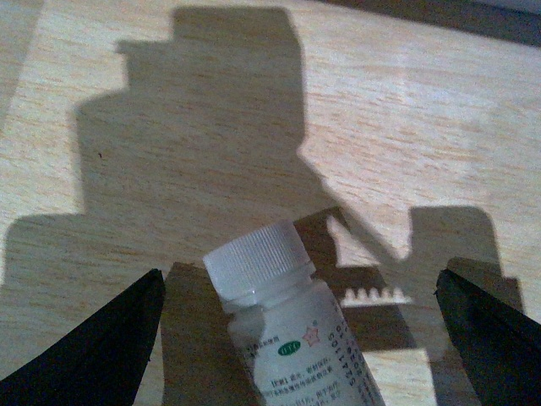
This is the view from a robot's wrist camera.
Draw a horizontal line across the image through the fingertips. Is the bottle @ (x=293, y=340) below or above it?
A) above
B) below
B
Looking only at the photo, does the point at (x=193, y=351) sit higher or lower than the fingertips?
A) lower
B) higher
A
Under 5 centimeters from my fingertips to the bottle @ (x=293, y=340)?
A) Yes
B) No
A
